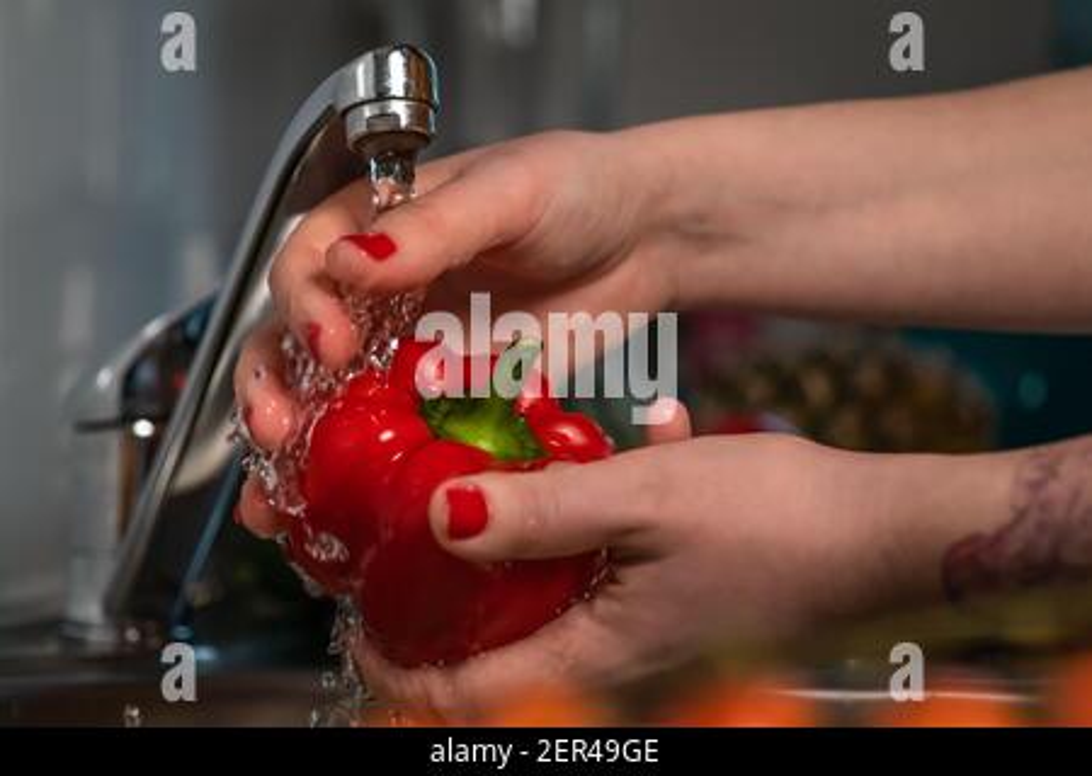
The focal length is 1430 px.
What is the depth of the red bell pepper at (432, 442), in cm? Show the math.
Opposite edges: (410, 339), (410, 668)
Physical span ~ 13.9 cm
Span in pixels = 668 - 339 = 329 px
Distance from the camera = focal length * physical span / span in pixels = 1430 * 13.9 / 329 = 60.4 cm
